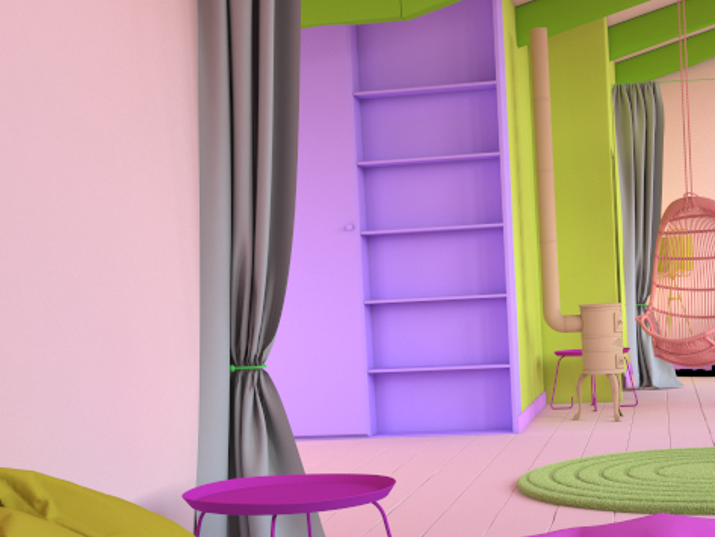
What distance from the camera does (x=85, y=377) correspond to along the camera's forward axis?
3530mm

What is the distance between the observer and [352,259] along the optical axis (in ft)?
29.9

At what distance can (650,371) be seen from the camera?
39.1 feet

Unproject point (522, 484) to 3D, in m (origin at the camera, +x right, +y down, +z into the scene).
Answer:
(0.79, 1.03, 6.33)

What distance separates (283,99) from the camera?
461 cm

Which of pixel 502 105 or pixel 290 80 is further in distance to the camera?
pixel 502 105

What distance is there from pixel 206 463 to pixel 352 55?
17.5 feet

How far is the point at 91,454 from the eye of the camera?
11.6 feet

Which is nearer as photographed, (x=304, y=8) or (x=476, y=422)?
(x=304, y=8)

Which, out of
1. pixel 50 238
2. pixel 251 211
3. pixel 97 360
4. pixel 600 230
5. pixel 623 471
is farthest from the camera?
pixel 600 230

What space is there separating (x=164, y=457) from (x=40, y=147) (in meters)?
1.12

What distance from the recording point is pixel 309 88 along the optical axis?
9187 millimetres

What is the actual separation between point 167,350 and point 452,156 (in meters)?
5.12

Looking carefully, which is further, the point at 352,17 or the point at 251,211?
the point at 352,17

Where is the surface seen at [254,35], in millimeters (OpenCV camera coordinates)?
(-353, -800, 4677)

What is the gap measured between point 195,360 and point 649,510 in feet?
7.36

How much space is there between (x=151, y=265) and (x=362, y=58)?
5.56 meters

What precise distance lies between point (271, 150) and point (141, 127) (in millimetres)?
591

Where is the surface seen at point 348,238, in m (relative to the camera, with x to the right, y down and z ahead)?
(-0.06, -0.20, 9.12)

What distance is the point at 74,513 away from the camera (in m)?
2.56

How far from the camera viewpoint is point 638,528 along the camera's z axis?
267 centimetres

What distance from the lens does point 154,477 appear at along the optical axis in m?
3.96

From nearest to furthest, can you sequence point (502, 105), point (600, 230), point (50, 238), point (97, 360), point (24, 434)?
point (24, 434), point (50, 238), point (97, 360), point (502, 105), point (600, 230)
